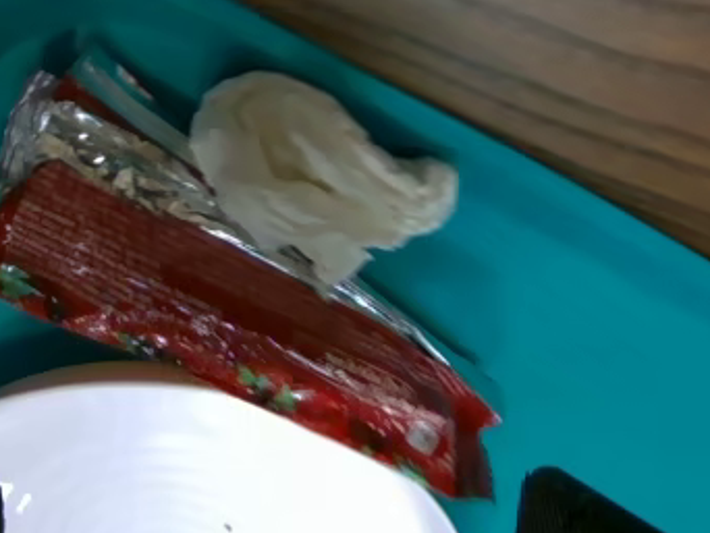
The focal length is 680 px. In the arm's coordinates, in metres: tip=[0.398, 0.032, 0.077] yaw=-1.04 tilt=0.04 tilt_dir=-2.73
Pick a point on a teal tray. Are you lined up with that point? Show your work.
Teal tray: pixel (690, 397)
Spot straight below the gripper: (259, 299)
Gap right in the image ≈ 0.122 m
Gap up in the image ≈ -0.049 m
Image right, in the arm's axes = (cos(yaw), sin(yaw)) = (cos(-1.04), sin(-1.04)) = (0.506, -0.862)
Image up, in the arm's axes = (-sin(yaw), cos(yaw)) = (0.862, 0.506)
Move = gap right × image right + gap up × image up = 0.122 × (0.506, -0.862) + (-0.049) × (0.862, 0.506) = (0.019, -0.130) m
New position = tip + move = (0.398, 0.032) + (0.019, -0.130) = (0.417, -0.098) m
Length of the move = √(0.019² + (-0.130)²) = 0.131 m
Lined up (within 0.02 m)? 0.131 ≥ 0.02, so no
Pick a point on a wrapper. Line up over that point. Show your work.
Wrapper: pixel (108, 249)
Spot straight below the gripper: (259, 299)
Gap right in the image ≈ -0.031 m
Gap up in the image ≈ 0.010 m
Image right, in the arm's axes = (cos(yaw), sin(yaw)) = (cos(-1.04), sin(-1.04)) = (0.506, -0.862)
Image up, in the arm's axes = (-sin(yaw), cos(yaw)) = (0.862, 0.506)
Move = gap right × image right + gap up × image up = -0.031 × (0.506, -0.862) + 0.010 × (0.862, 0.506) = (-0.007, 0.032) m
New position = tip + move = (0.398, 0.032) + (-0.007, 0.032) = (0.391, 0.064) m
Length of the move = √((-0.007)² + 0.032²) = 0.033 m
Lined up to begin with (within 0.02 m)? 0.033 ≥ 0.02, so no
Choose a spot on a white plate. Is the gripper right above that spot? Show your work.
White plate: pixel (198, 515)
Spot straight below the gripper: (259, 299)
Gap right in the image ≈ -0.018 m
Gap up in the image ≈ -0.094 m
Image right, in the arm's axes = (cos(yaw), sin(yaw)) = (cos(-1.04), sin(-1.04)) = (0.506, -0.862)
Image up, in the arm's axes = (-sin(yaw), cos(yaw)) = (0.862, 0.506)
Move = gap right × image right + gap up × image up = -0.018 × (0.506, -0.862) + (-0.094) × (0.862, 0.506) = (-0.090, -0.032) m
New position = tip + move = (0.398, 0.032) + (-0.090, -0.032) = (0.308, 0.000) m
Length of the move = √((-0.090)² + (-0.032)²) = 0.096 m
Lined up (within 0.02 m)? 0.096 ≥ 0.02, so no
